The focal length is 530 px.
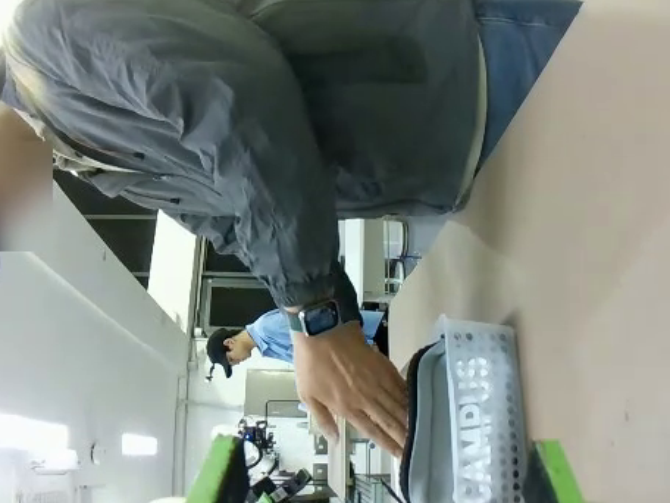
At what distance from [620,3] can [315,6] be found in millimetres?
346

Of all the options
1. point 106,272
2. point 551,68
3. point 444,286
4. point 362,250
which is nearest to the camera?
point 551,68

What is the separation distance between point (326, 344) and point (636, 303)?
31.8 centimetres

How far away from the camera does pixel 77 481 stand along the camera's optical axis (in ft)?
9.75

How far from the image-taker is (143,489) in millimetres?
4178

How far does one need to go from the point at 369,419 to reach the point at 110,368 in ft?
12.28

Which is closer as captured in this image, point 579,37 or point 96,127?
point 579,37

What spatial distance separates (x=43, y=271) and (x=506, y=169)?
2951 millimetres

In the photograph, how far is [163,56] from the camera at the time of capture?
459 mm

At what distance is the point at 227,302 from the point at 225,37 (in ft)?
19.00

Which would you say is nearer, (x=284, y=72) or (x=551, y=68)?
(x=551, y=68)

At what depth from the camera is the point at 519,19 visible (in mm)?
549

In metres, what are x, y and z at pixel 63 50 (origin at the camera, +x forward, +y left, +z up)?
(0.487, 0.288, 0.217)

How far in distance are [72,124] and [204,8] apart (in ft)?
0.69

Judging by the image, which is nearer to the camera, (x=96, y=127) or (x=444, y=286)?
(x=96, y=127)

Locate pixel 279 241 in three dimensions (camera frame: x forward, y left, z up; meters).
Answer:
(0.509, 0.053, 0.009)

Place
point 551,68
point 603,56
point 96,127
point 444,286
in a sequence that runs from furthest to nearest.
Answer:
point 444,286, point 96,127, point 551,68, point 603,56

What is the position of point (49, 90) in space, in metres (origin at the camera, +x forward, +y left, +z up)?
(0.534, 0.330, 0.190)

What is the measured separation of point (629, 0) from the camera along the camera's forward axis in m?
0.29

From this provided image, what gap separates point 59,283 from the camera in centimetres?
299.0

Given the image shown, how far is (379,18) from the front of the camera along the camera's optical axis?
556 mm

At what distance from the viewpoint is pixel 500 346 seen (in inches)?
19.02

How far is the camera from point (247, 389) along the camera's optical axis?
5.58 m
